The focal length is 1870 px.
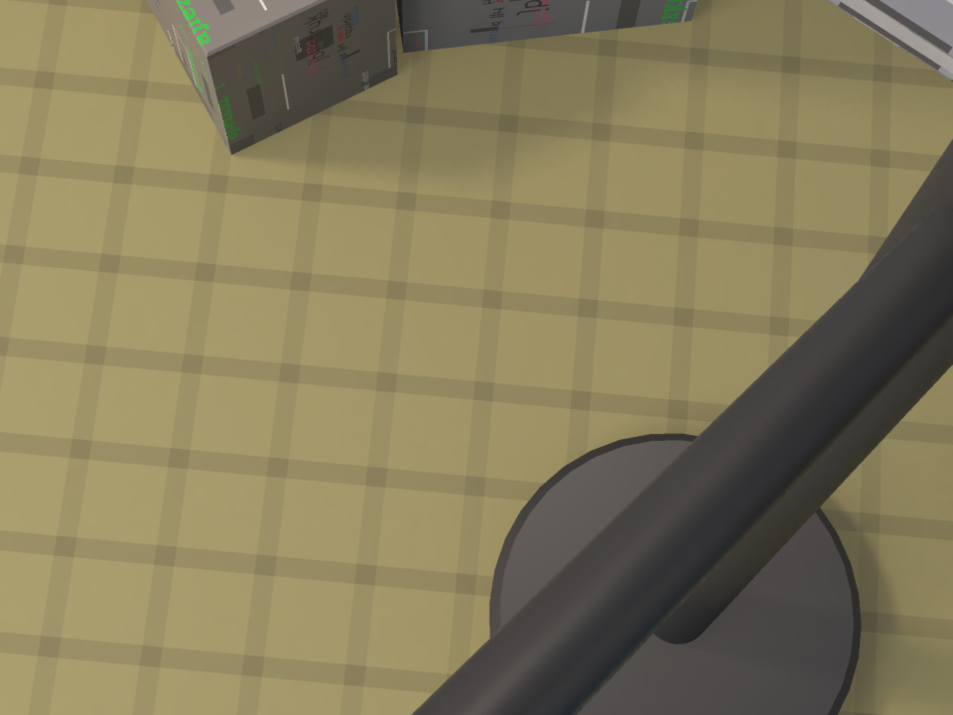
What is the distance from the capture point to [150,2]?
62.1 centimetres

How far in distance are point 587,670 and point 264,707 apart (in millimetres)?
393

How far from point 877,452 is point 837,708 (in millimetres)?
85

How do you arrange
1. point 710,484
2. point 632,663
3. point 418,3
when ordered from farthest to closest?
point 418,3 > point 632,663 > point 710,484

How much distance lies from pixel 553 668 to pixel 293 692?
1.292 feet

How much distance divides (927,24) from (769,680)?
8.89 inches

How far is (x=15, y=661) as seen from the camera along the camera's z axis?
0.565 m

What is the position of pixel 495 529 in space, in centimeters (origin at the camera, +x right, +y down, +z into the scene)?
(0.6, 5.4, 58.1)

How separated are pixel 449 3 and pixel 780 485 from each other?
41.4cm

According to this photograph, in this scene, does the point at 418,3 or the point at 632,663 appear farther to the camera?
the point at 418,3

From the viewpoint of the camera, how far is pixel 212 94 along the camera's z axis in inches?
22.79

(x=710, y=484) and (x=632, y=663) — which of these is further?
(x=632, y=663)

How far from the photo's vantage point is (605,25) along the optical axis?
2.059 feet

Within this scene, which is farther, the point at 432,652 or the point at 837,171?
the point at 837,171

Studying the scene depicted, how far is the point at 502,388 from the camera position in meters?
0.594

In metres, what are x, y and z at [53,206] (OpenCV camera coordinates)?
(-0.138, -0.049, 0.609)

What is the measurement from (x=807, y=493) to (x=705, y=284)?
247mm

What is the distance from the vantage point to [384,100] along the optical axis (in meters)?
0.623

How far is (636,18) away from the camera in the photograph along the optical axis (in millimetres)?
626

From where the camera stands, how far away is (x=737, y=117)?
624mm

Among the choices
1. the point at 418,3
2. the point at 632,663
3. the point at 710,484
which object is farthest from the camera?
the point at 418,3

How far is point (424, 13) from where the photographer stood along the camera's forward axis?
60.2 centimetres

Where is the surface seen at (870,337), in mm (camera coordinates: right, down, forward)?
(46, -2, 219)
